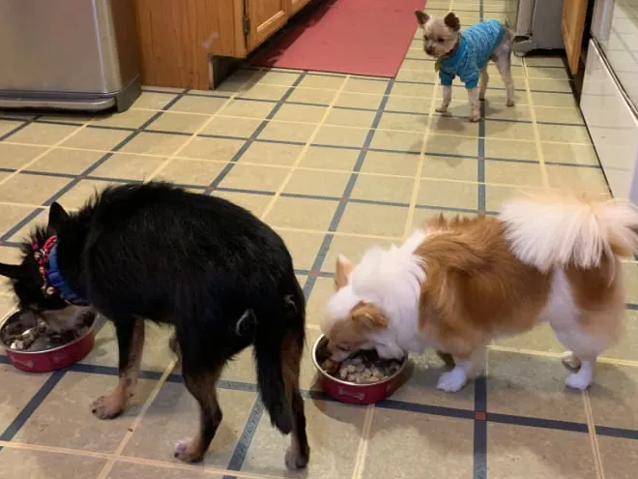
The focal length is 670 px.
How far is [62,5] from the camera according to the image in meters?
2.96

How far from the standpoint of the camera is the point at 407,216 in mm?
2320

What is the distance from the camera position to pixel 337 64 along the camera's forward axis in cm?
386

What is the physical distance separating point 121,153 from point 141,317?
1.61m

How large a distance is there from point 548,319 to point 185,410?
0.84m

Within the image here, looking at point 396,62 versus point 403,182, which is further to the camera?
point 396,62

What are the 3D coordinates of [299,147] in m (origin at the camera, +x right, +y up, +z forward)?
(-0.08, 0.39, 2.85)

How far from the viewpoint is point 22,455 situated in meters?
1.41

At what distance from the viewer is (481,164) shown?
2732 mm

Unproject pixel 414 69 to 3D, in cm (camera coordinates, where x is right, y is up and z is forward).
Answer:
(55, 98, 388)

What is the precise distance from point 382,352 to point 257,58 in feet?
9.33

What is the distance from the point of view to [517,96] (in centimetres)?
349

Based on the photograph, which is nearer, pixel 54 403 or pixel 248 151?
pixel 54 403

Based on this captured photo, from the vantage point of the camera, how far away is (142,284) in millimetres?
1237

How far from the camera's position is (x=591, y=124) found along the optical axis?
9.56ft

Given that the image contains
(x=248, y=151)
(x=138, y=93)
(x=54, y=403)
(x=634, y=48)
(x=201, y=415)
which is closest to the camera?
(x=201, y=415)

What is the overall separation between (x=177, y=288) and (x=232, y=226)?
0.15m

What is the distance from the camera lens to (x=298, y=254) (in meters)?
2.08

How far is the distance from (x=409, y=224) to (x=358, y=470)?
3.45 feet

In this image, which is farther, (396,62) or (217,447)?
(396,62)

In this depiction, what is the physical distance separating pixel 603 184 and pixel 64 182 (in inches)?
79.9

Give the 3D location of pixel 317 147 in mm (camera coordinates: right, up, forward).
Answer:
(-6, 388, 2847)

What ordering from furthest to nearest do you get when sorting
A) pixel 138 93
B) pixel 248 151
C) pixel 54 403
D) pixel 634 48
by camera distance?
pixel 138 93
pixel 248 151
pixel 634 48
pixel 54 403
